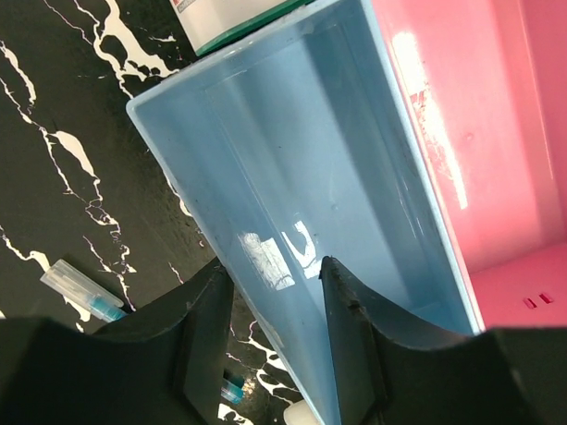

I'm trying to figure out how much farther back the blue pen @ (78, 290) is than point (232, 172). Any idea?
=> By about 35mm.
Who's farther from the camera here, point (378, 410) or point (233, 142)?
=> Looks like point (233, 142).
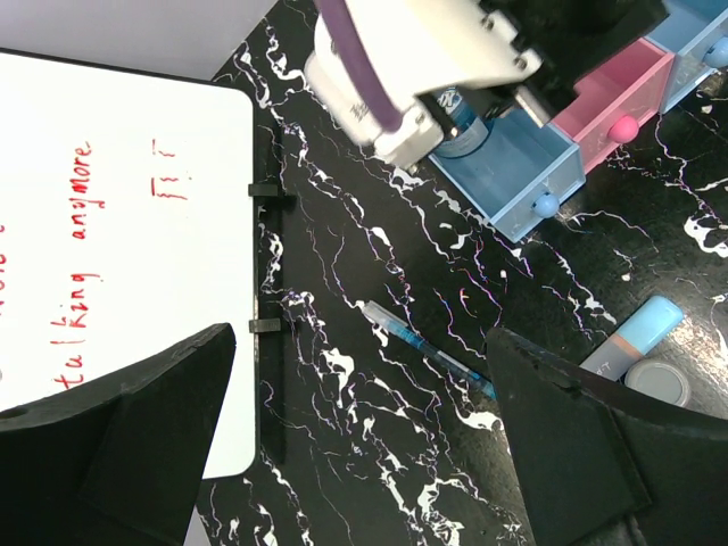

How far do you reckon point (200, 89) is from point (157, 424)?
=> Looks like 476mm.
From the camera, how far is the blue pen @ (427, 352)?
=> Close to 384mm.
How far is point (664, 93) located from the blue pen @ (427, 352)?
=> They're about 263mm apart.
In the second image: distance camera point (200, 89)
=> Point (200, 89) sits about 485mm away.
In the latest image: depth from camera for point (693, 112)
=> Somewhere near 328mm.
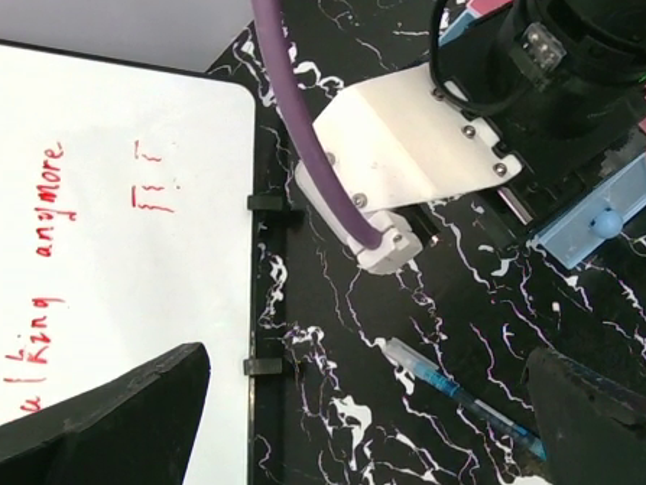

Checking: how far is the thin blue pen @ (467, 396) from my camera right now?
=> The camera is 382mm from the thin blue pen @ (467, 396).
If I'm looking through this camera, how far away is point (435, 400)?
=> Point (435, 400) sits about 401mm away.
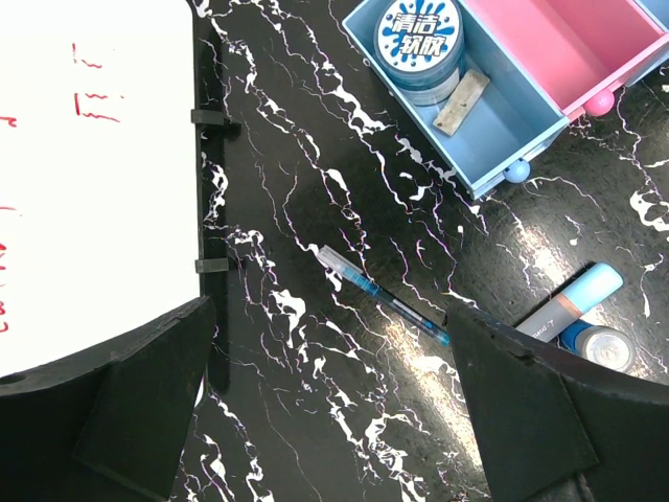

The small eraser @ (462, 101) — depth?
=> About 340mm from the camera.
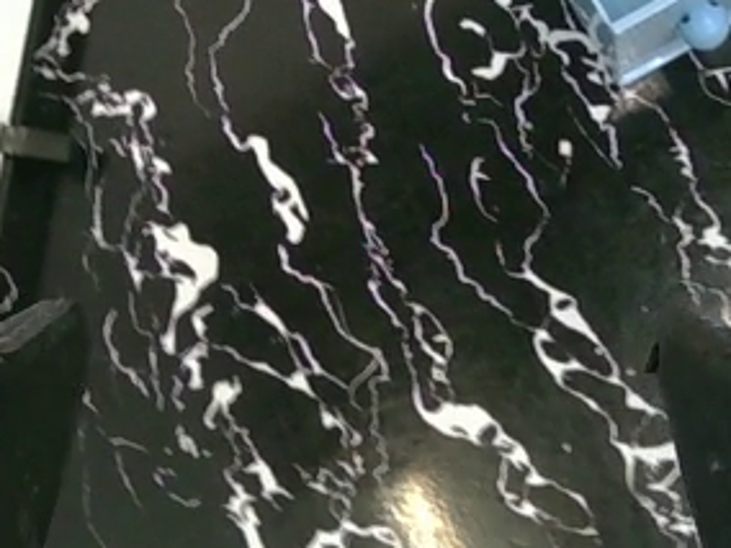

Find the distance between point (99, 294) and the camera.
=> Around 460mm.
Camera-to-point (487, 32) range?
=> That's 434mm.
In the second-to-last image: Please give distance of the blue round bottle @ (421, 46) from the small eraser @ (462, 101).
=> 69mm or so.
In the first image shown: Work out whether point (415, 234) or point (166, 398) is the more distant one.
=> point (415, 234)
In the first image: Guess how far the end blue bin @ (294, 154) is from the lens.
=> 180mm from the camera.
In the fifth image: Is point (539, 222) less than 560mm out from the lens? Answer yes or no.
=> Yes.
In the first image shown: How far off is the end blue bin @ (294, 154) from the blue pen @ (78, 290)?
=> Approximately 145mm.
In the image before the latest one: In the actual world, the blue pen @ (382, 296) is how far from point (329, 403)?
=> Estimated: 116mm.
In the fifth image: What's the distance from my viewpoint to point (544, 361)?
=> I'd say 416mm.
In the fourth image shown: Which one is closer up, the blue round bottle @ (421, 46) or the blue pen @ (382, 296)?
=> That's the blue round bottle.
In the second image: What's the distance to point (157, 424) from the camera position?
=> 96mm.
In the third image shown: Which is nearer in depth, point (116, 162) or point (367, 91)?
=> Point (367, 91), I think.
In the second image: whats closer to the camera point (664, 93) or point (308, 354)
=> The nearer one is point (664, 93).
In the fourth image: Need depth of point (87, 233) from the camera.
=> The depth is 350mm.
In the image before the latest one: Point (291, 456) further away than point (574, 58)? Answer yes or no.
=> Yes.
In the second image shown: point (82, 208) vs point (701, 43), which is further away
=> Point (82, 208), I'd say.
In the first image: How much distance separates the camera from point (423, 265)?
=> Close to 200mm.
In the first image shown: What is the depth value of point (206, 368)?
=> It's 98mm away.
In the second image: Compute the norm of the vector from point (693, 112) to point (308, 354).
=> The distance is about 382mm.
